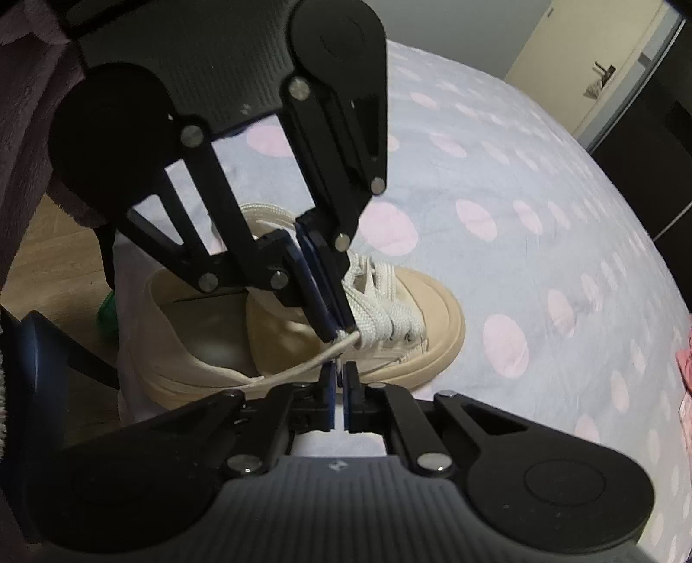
When you look at this photo, can you tell me which of the two, point (186, 227) or the cream sneaker seen at (437, 312), is positioned farther away from the camera that took it? Reply in plain English.
=> The cream sneaker seen at (437, 312) lies farther out.
Looking at this photo, what's the depth of point (301, 304), in centimetres? Reply in plain English.
=> 13.7 centimetres, roughly.
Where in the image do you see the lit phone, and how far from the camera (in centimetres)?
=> There isn't a lit phone in this view.
